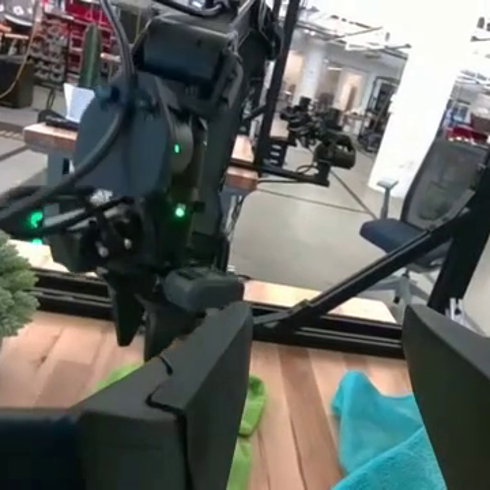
Prompt: How far ahead of the fingertips, along the approach axis, is the towel near 384,451 (centimeters)?
Response: 24.5 centimeters

Prompt: From the hand camera, give the towel near 384,451's vertical offset from the gripper centerline. Give it in centimeters.
Response: down: 28.2 centimeters

Prompt: How far to the side of the end effector does the towel near 384,451 lie (centimeters)?
Response: right: 7.7 centimeters

